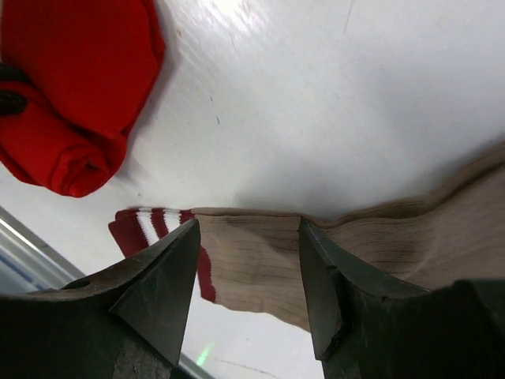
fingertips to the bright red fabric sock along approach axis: 52 mm
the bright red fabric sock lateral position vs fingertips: left: 71 mm
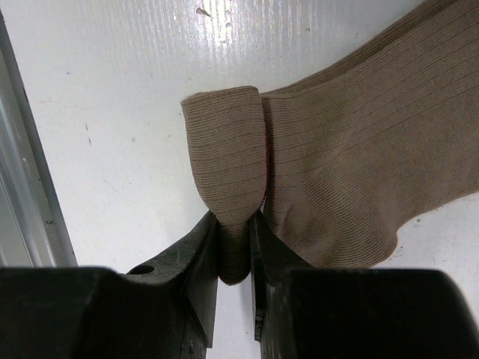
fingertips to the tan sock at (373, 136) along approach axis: 18 mm
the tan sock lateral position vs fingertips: right: 62 mm
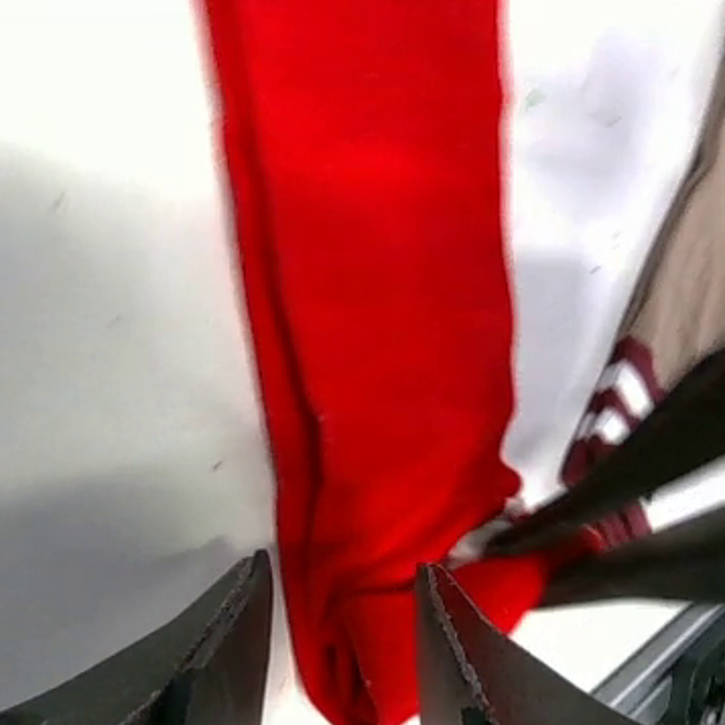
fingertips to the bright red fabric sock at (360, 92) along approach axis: 74 mm
